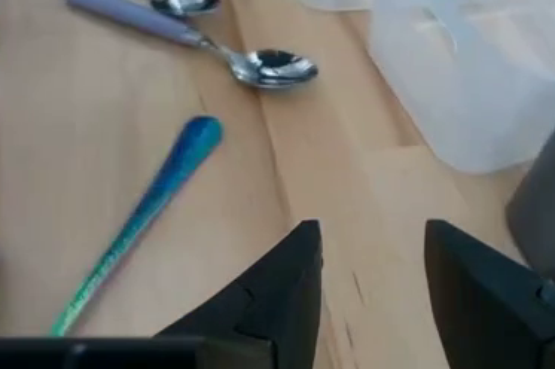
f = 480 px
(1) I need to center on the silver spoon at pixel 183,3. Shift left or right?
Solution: left
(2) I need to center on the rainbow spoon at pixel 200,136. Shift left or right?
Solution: left
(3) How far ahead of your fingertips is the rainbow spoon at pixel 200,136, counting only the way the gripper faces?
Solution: 13.9 centimetres
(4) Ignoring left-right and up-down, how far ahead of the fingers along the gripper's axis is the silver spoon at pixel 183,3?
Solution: 20.8 centimetres
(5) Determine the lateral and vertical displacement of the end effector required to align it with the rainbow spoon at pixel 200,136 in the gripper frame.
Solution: left by 8.0 centimetres / down by 2.3 centimetres
